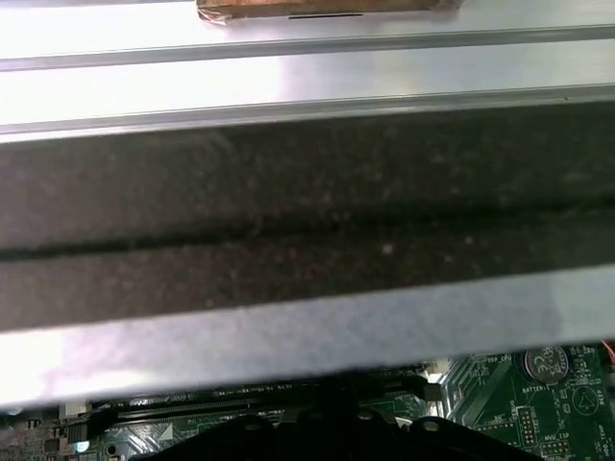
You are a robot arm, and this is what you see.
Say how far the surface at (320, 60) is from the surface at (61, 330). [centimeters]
22.7 centimeters.

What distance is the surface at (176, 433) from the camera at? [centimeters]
16.1 centimeters.

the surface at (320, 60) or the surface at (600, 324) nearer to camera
The surface at (600, 324).

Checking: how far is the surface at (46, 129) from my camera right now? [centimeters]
20.8 centimeters.

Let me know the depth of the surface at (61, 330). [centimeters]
2.6 centimeters.

